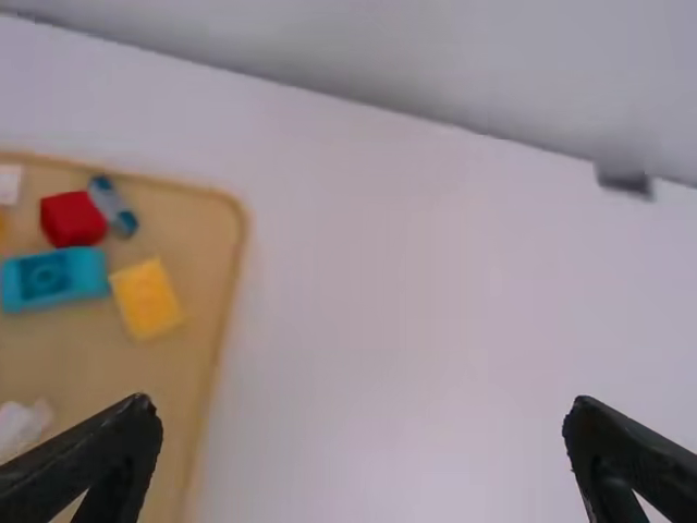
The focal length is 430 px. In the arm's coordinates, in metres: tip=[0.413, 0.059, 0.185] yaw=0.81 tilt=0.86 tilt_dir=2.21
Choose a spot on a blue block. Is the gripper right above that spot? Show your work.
Blue block: pixel (53, 278)
Spot straight below the gripper: (300, 433)
Error right in the picture ≈ -0.164 m
Error up in the picture ≈ 0.092 m
Picture right, in the arm's axes = (cos(yaw), sin(yaw)) = (cos(0.81), sin(0.81)) = (0.689, 0.724)
Picture up, in the arm's axes = (-sin(yaw), cos(yaw)) = (-0.724, 0.689)
Move = error right · picture right + error up · picture up = -0.164 · (0.689, 0.724) + 0.092 · (-0.724, 0.689) = (-0.180, -0.055) m
Target = tip + move = (0.413, 0.059) + (-0.180, -0.055) = (0.233, 0.004) m
Length of the move = √((-0.180)² + (-0.055)²) = 0.188 m
Lined up (within 0.02 m)? 0.188 ≥ 0.02, so no
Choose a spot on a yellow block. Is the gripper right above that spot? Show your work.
Yellow block: pixel (147, 298)
Spot straight below the gripper: (300, 433)
Error right in the picture ≈ -0.105 m
Error up in the picture ≈ 0.082 m
Picture right, in the arm's axes = (cos(yaw), sin(yaw)) = (cos(0.81), sin(0.81)) = (0.689, 0.724)
Picture up, in the arm's axes = (-sin(yaw), cos(yaw)) = (-0.724, 0.689)
Move = error right · picture right + error up · picture up = -0.105 · (0.689, 0.724) + 0.082 · (-0.724, 0.689) = (-0.132, -0.020) m
Target = tip + move = (0.413, 0.059) + (-0.132, -0.020) = (0.281, 0.039) m
Length of the move = √((-0.132)² + (-0.020)²) = 0.134 m
Lined up (within 0.02 m)? 0.134 ≥ 0.02, so no
